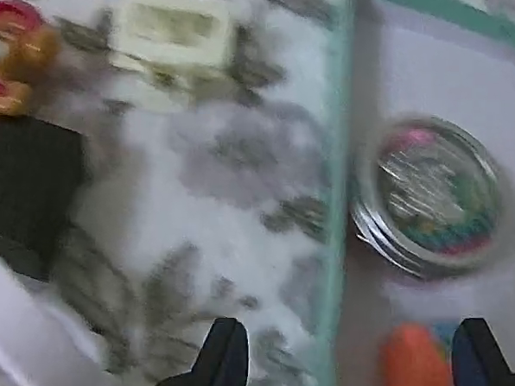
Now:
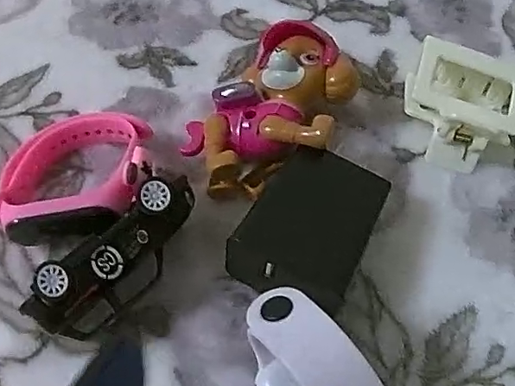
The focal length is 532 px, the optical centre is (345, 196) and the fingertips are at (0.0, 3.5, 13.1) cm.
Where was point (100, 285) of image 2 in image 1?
out of view
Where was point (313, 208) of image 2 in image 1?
[8, 173]
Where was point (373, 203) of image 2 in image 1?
[70, 158]
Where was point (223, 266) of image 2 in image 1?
out of view
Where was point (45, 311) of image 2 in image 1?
out of view
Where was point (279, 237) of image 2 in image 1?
out of view
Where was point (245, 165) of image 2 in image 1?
out of view
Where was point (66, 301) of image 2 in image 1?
out of view
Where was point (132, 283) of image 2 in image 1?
out of view
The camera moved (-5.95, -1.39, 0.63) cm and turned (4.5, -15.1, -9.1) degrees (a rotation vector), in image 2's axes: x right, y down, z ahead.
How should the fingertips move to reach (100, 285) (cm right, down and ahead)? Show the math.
Same point in image 1: out of view, so can't triangulate
Depth by eye ~ 15.1 cm
Right of the camera ~ -7.6 cm
Down from the camera ~ 2.8 cm
From the fingertips = (right, down, depth) - fingertips = (-7.6, 2.8, 15.1) - (0.0, 3.5, 13.1) = (-7.6, -0.7, 2.0) cm
Between the fingers? no
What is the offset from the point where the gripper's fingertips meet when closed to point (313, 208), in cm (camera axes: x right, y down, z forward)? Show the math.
Same point in image 1: (8, 173)
Lens distortion: too large to triangulate
Depth by eye ~ 17.8 cm
Right of the camera = (x - centre x) * depth / focal length = (313 - 345) * 17.8 / 532 = -1.1 cm
Down from the camera = (y - centre y) * depth / focal length = (208 - 196) * 17.8 / 532 = 0.4 cm
From the fingertips = (right, down, depth) - fingertips = (-1.1, 0.4, 17.8) - (0.0, 3.5, 13.1) = (-1.1, -3.1, 4.7) cm
Between the fingers? no
